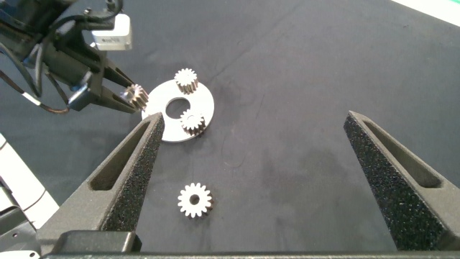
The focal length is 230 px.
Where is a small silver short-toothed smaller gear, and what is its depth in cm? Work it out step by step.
Location: (185, 78)
Edges: (181, 70), (192, 92)
Size in pixels = √((192 − 181)² + (92 − 70)²) = 25 px
True size ≈ 4.7 cm
Distance = focal length × true size / size in pixels = 230 × 4.7 / 25 = 43.2 cm
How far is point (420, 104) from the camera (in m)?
0.430
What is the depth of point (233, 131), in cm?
42.9
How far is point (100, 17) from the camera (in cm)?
27.7
